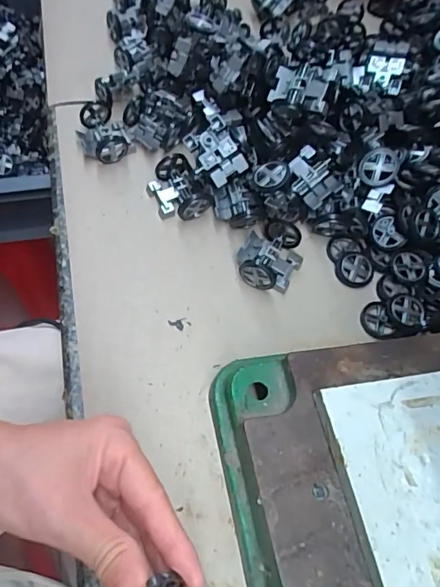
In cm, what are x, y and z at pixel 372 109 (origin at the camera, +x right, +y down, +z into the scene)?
(11.7, -14.9, 39.8)

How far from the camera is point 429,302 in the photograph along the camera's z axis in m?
0.367

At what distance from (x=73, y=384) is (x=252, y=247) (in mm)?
167

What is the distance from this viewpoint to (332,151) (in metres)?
0.355

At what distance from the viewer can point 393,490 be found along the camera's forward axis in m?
0.256

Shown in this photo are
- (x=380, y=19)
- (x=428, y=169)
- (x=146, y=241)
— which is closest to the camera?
(x=146, y=241)

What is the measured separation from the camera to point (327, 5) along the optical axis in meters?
0.508

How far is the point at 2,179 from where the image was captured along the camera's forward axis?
500mm

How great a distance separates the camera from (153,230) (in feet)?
1.181

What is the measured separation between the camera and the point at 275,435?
268 mm

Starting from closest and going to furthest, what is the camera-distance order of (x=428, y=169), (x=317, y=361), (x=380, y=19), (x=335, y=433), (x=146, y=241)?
(x=335, y=433), (x=317, y=361), (x=146, y=241), (x=428, y=169), (x=380, y=19)

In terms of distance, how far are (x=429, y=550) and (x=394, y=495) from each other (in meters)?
0.027

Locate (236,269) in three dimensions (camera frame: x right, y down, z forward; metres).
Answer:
(0.009, -0.018, 0.355)

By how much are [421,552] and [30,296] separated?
2.225 ft

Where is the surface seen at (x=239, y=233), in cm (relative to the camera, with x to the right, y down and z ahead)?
(1.1, -4.7, 37.1)

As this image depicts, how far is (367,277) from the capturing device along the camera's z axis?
0.372m

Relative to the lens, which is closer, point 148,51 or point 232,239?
point 232,239

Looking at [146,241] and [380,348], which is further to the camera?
[146,241]

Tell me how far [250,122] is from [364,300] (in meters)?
0.168

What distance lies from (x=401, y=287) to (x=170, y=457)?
20.9cm

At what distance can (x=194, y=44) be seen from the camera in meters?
0.375

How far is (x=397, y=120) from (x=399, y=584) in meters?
0.323

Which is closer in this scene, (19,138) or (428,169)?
(428,169)
